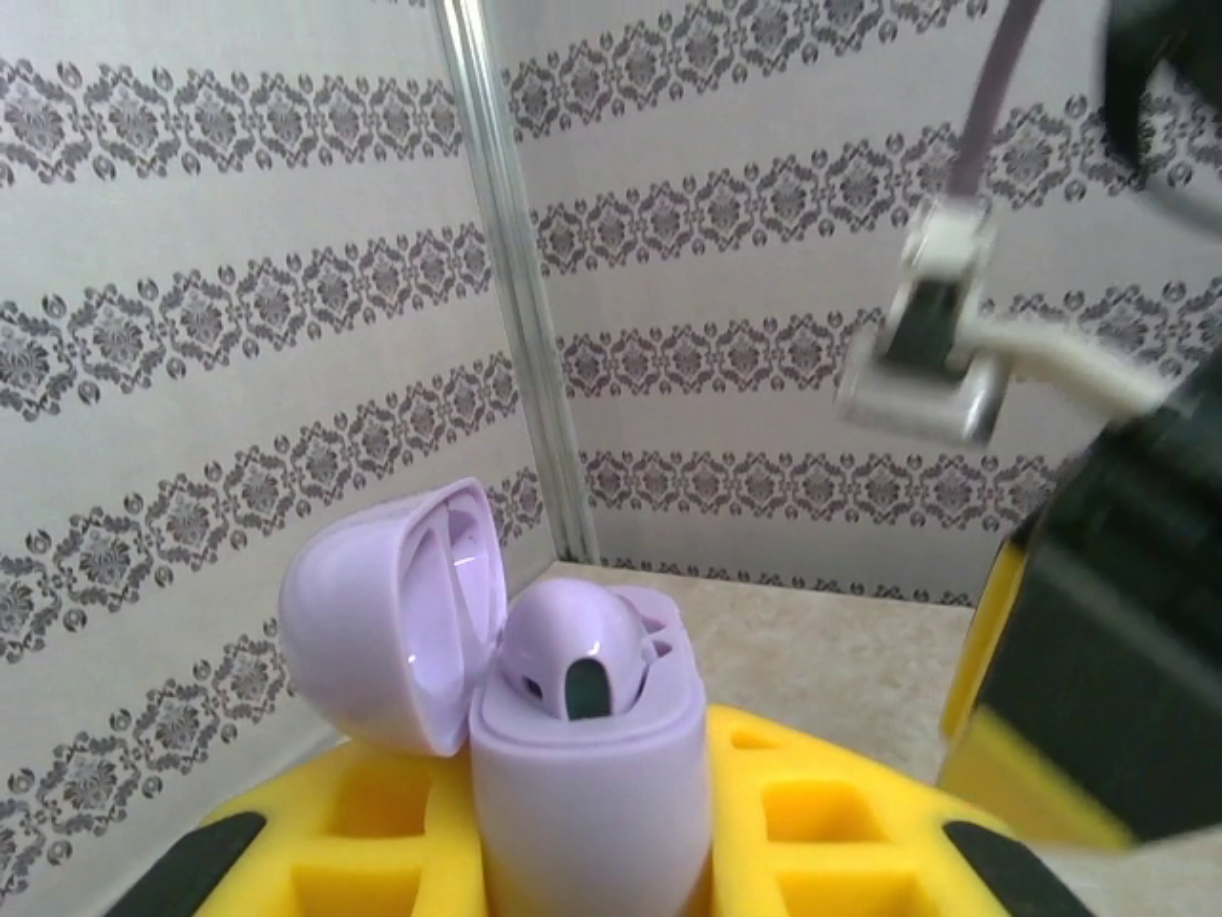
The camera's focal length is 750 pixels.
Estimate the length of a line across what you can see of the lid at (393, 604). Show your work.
Real size ≈ 2.2 cm
Opposite edges: (370, 511), (431, 754)
Size in the image = √((431 − 370)² + (754 − 511)²) = 251 px
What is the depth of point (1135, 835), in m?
0.142
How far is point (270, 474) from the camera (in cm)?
59.0
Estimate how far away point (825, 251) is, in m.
0.636
